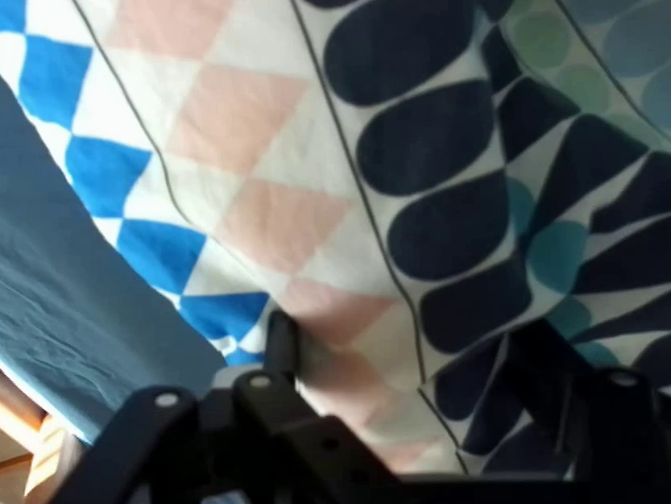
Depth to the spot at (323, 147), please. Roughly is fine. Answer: 12 centimeters.
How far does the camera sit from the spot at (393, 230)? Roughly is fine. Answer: 13 centimeters.
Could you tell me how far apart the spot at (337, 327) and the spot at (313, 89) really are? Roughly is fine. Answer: 6 centimeters.
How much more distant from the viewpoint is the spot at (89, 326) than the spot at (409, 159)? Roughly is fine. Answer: 24 centimeters.
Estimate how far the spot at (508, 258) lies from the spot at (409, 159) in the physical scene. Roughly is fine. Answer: 4 centimeters.
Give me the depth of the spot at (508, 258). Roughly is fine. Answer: 14 centimeters.
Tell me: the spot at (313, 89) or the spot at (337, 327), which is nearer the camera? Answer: The spot at (313, 89).
